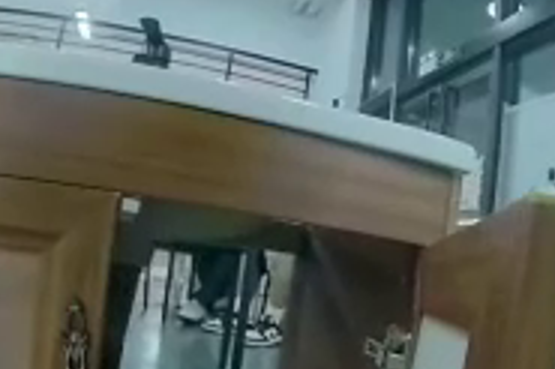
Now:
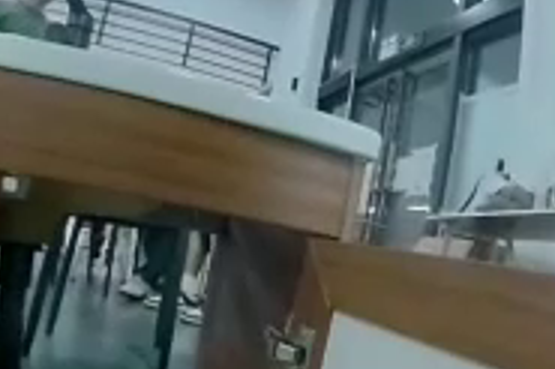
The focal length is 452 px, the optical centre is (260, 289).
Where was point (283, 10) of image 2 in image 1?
[319, 33]
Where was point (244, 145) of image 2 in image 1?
[342, 161]
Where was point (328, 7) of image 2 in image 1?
[364, 27]
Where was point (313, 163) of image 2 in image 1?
[409, 176]
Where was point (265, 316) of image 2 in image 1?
[361, 330]
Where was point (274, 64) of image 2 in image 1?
[313, 87]
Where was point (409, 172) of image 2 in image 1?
hidden
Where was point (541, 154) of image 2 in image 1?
out of view
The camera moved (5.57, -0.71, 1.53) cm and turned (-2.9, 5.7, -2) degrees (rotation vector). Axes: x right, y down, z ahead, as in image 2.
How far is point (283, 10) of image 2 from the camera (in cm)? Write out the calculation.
Match in image 1: (319, 33)
Lens distortion: too large to triangulate
Depth by eye ~ 579.5 cm
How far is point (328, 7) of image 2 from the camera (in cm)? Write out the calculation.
Match in image 1: (364, 27)
Lens distortion: too large to triangulate
Depth by eye ~ 527.3 cm
